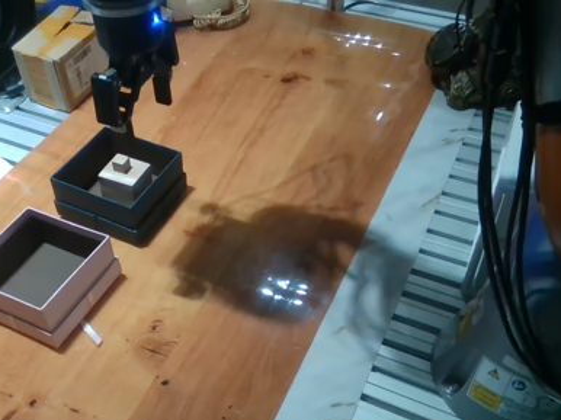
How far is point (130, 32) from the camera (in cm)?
70.7
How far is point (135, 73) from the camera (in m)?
0.756
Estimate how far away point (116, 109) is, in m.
0.747
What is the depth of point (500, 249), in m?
0.707
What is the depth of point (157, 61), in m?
0.781
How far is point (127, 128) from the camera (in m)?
0.788
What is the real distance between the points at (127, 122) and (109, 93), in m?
0.057
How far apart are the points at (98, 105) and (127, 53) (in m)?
0.067
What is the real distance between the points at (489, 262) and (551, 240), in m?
0.192
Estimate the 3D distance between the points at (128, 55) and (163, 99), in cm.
12.4
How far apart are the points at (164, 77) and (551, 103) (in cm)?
48.0
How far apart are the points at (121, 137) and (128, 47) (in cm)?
11.3
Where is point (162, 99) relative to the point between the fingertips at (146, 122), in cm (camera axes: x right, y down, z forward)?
1.8, -3.4, 2.1
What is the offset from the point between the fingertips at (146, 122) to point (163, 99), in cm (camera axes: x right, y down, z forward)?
2.0, -3.4, 2.0
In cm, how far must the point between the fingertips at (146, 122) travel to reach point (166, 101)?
4.4
